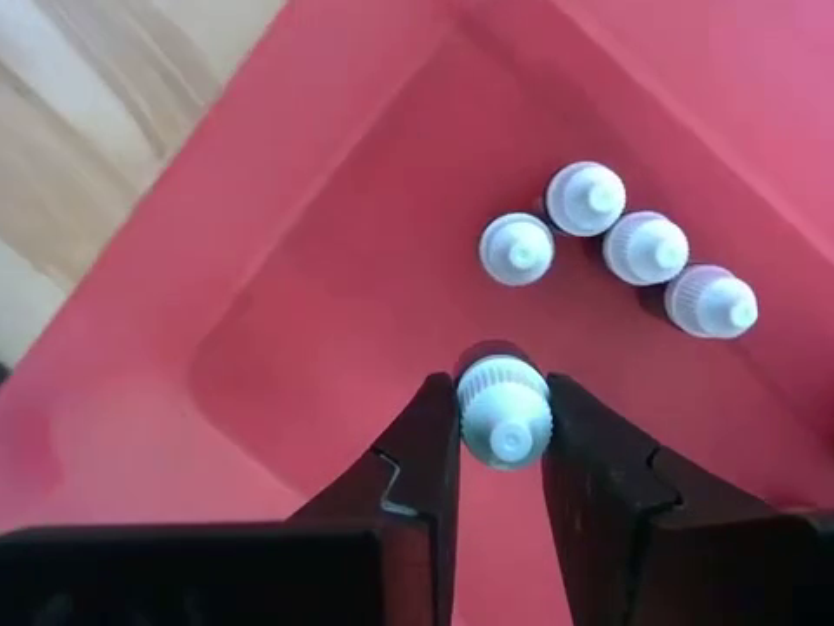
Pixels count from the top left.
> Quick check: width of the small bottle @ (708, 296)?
22 millimetres.
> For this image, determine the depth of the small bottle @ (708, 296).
129 millimetres.
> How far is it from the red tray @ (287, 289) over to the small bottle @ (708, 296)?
120 millimetres.
